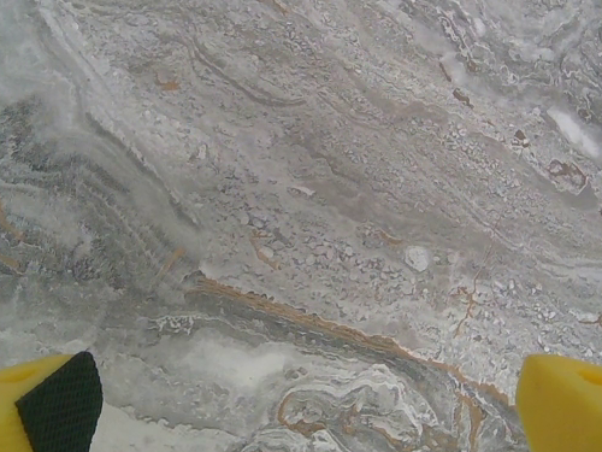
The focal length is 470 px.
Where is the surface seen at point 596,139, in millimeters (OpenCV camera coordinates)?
(149, -44, 235)

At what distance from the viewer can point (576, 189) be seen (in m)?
0.223

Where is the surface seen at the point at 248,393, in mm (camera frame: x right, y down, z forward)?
(-18, 56, 162)

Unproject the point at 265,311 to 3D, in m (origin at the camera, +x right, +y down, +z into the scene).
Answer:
(-0.013, 0.030, 0.170)

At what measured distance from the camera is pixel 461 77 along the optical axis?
0.221 m

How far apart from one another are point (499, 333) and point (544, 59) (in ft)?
0.474

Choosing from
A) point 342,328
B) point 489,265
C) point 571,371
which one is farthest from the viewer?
point 489,265

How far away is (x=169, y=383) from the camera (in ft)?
0.513

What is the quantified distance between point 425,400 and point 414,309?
3.3 centimetres

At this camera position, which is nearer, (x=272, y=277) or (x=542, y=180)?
(x=272, y=277)

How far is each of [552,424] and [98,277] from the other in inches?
5.34

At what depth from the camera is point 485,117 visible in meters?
0.219

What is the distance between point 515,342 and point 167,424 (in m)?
0.138

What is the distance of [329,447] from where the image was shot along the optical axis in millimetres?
165

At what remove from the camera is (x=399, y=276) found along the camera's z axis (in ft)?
0.616

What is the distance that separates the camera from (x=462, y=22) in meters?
0.230

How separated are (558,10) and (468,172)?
12.3cm

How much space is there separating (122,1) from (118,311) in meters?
0.122

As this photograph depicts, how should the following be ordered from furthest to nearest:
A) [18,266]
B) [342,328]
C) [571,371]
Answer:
[342,328], [18,266], [571,371]

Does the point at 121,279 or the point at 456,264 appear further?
the point at 456,264

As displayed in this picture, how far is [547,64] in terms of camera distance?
239mm

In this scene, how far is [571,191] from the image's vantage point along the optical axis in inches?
8.74

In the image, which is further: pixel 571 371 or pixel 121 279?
pixel 121 279
